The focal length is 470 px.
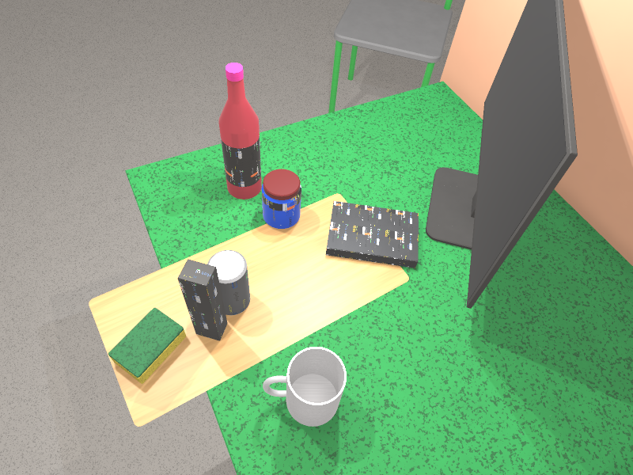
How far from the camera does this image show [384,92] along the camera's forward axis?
243.3cm

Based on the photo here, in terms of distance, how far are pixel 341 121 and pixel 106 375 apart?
3.498 feet

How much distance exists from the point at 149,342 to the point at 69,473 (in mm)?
828

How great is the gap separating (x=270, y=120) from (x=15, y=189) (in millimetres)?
1110

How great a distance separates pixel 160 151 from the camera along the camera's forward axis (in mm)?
2081

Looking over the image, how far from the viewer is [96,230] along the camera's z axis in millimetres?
1810

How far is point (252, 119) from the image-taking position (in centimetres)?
88.7

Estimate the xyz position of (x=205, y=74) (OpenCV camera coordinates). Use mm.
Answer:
(-571, -839, 2428)

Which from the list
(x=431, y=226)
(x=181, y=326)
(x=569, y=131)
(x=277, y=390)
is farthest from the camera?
(x=431, y=226)

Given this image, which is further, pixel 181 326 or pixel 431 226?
pixel 431 226

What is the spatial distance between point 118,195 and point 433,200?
137.7cm

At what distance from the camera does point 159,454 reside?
1.363 meters

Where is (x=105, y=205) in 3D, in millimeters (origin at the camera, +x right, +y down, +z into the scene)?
(-841, -128, 1886)

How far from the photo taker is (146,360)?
77.1 cm

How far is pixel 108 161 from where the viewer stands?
6.654 feet

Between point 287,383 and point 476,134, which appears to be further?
point 476,134

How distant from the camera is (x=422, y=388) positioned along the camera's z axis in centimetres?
80.9
